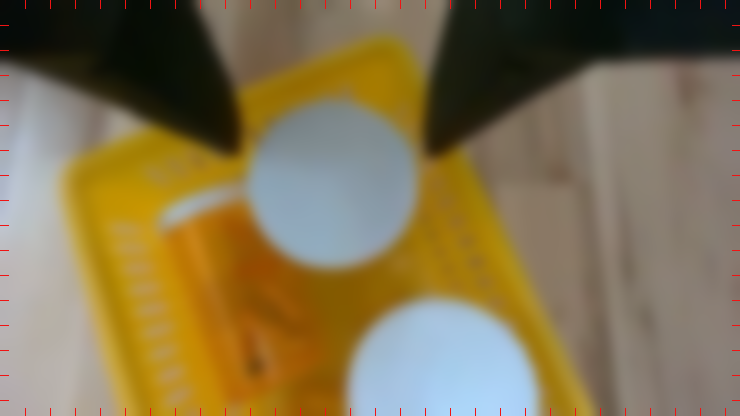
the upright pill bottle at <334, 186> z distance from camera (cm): 9.5
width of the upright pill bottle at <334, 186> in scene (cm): 4.4
